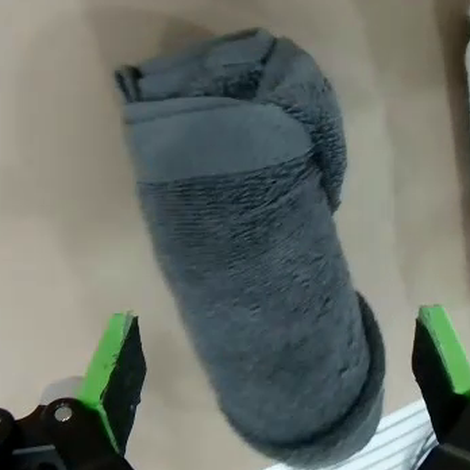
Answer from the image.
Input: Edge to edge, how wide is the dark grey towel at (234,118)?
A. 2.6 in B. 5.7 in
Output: A
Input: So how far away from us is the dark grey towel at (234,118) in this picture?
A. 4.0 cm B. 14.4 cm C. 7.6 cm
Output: B
